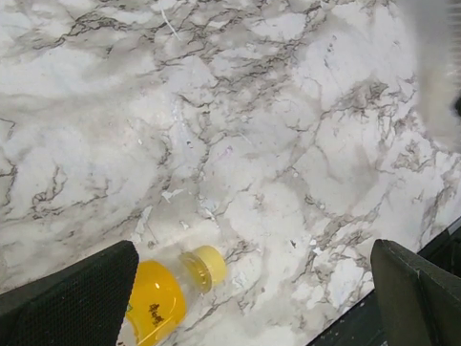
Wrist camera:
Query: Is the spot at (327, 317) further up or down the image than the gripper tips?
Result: The spot at (327, 317) is further down in the image.
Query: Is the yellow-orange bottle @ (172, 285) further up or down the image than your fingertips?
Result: In the image, the yellow-orange bottle @ (172, 285) appears further down.
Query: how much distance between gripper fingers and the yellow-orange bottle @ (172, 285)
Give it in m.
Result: The yellow-orange bottle @ (172, 285) is 0.125 meters away.
